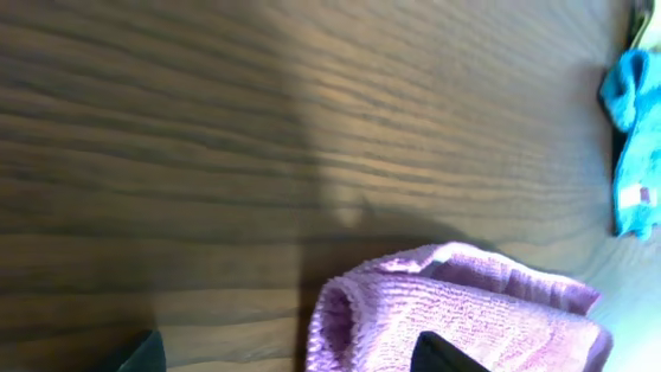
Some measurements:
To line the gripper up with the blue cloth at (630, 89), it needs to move 0.281 meters to the right.
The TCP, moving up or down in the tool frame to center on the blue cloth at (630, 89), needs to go 0.027 meters up.
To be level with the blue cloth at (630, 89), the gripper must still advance 0.252 meters.
